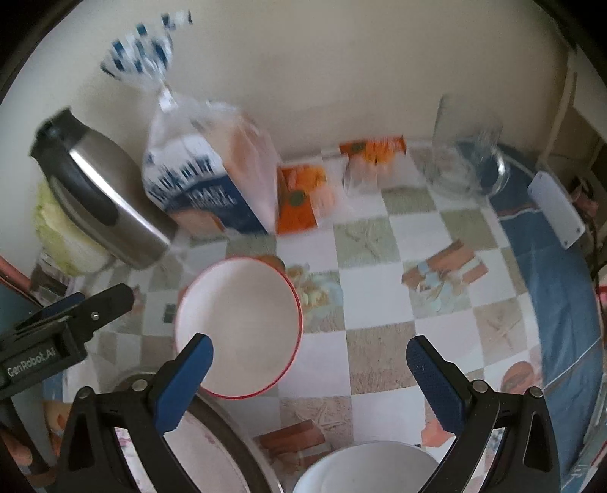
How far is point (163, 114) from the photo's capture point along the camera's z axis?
16.2 centimetres

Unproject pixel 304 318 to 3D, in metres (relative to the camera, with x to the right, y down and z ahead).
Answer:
(-0.003, 0.050, 0.223)

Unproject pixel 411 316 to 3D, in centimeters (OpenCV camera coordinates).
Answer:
(9.8, 4.7, 20.2)

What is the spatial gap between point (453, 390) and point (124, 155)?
38.1cm

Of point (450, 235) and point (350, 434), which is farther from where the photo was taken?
point (450, 235)

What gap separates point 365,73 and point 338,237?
0.23 metres

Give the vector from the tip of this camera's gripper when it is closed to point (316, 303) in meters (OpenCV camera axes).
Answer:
(0.007, -0.001, 0.098)

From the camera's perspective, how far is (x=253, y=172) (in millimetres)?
209

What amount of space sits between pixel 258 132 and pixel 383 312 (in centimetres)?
22.2

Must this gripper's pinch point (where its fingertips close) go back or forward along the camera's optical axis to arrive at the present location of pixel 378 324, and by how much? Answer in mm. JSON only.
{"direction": "forward", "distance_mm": 77}

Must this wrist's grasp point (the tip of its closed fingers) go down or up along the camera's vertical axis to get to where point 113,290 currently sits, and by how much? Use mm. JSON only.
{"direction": "up", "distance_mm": 22}

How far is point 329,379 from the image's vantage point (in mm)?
193

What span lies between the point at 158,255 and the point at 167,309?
9.5 centimetres

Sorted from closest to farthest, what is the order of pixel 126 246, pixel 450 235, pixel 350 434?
pixel 350 434
pixel 450 235
pixel 126 246

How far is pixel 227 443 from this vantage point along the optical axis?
131mm

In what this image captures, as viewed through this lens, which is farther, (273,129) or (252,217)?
(273,129)

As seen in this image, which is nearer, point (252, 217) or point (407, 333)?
point (407, 333)

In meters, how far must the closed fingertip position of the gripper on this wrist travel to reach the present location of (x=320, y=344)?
0.09

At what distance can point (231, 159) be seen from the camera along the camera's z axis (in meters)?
0.18

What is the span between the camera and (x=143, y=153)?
0.28m

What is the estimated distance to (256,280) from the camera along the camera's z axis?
0.20 m

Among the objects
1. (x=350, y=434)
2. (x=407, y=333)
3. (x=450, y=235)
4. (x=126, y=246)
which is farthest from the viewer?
(x=126, y=246)

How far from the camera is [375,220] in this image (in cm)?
25.7

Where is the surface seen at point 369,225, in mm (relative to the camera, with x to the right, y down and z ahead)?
(71, -48, 256)

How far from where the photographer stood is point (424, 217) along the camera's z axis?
247 millimetres

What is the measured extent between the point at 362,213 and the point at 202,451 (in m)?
0.31

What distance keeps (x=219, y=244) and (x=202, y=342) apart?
0.699 ft
